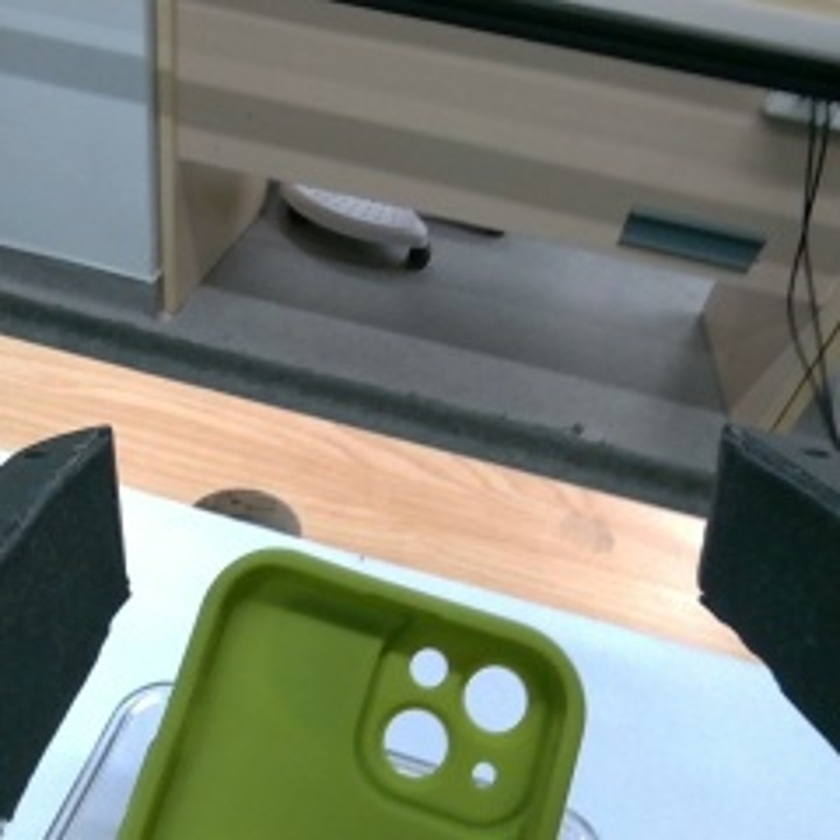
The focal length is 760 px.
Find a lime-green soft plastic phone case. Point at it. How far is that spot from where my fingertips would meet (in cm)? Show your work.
Where the fingertips would meet: pixel (407, 463), depth ≈ 11.2 cm
Lime-green soft plastic phone case: pixel (327, 656), depth ≈ 15.3 cm
Ahead = object depth - fingertip depth = 15.3 - 11.2 = 4.1 cm
Right of the fingertips ≈ -1.3 cm
Down from the fingertips ≈ 4.1 cm
Straight-line distance = √(ahead² + right² + down²) = √(4.1² + (-1.3)² + 4.1²) = 5.9 cm
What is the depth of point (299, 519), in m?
0.331
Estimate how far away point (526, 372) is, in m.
1.578
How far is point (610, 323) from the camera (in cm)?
178.1
